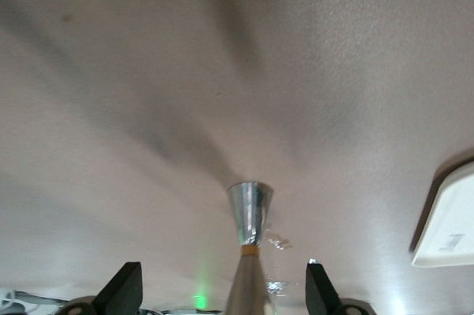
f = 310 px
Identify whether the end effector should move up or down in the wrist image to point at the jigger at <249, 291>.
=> down
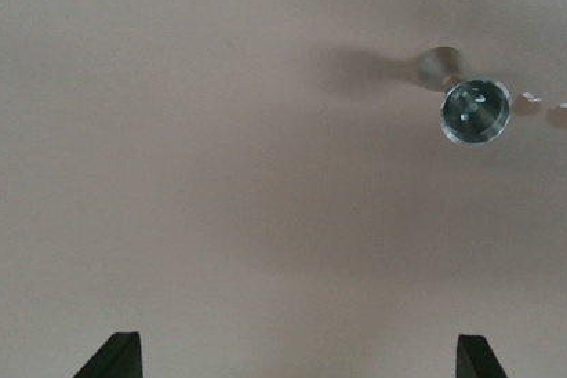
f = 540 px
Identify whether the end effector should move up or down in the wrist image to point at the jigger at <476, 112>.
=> up
